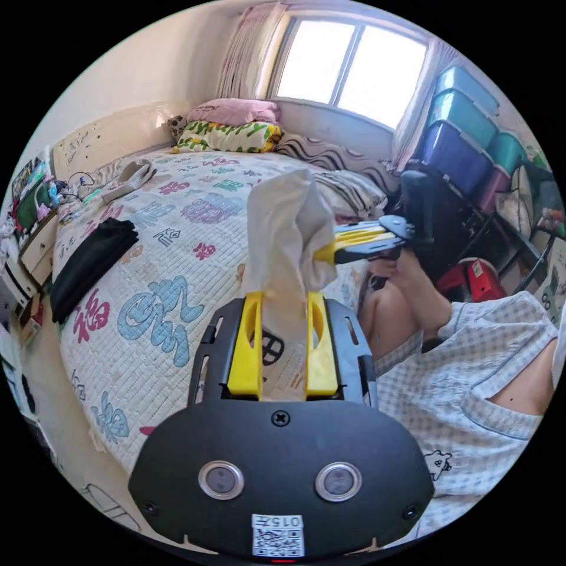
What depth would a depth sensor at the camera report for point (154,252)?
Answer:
That's 30.7 cm.
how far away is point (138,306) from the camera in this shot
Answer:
It's roughly 23.6 cm from the lens.
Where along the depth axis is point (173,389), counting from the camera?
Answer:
It's roughly 17.7 cm from the lens.
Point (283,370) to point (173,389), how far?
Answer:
The distance is about 16.7 cm.
